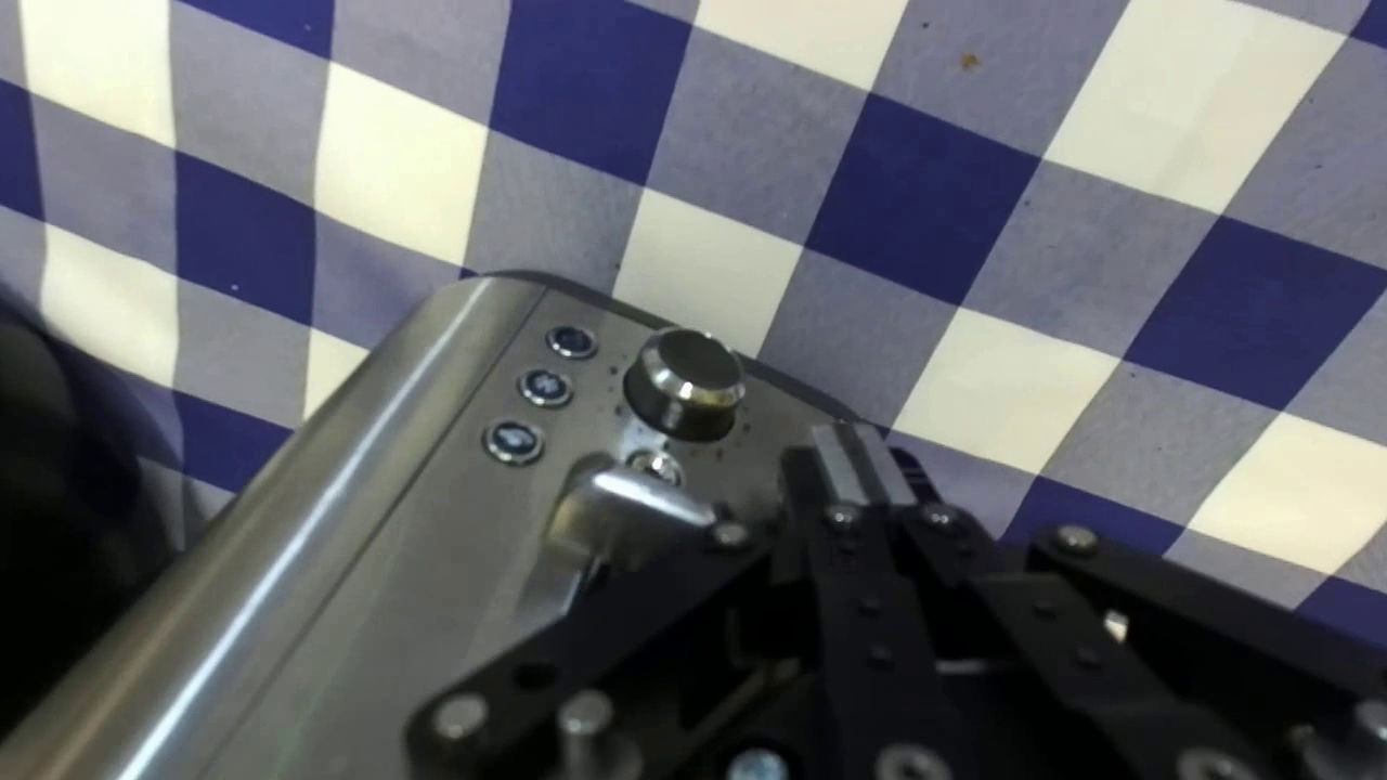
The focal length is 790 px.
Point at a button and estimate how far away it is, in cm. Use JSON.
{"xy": [513, 440], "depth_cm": 15.4}
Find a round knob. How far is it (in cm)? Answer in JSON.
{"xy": [686, 391], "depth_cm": 16.1}
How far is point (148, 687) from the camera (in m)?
0.109
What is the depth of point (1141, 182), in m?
0.192
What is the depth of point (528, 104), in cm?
20.9
